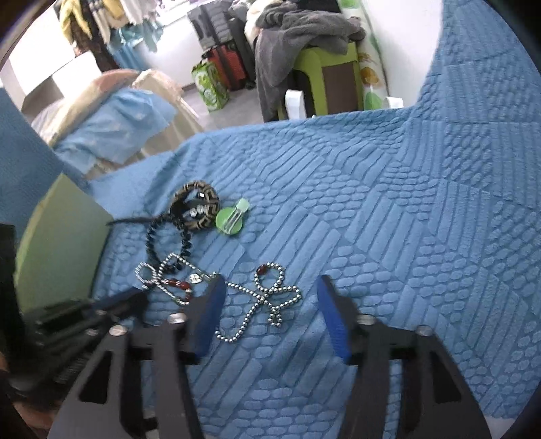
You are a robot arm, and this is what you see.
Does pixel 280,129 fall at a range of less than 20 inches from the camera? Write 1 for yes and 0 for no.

1

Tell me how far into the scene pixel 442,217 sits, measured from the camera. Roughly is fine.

6 inches.

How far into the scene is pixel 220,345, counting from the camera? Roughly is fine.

5 inches.

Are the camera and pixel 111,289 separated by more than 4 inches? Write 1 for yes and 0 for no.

1

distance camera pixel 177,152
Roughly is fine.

11 inches.

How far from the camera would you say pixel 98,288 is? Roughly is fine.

7 inches.

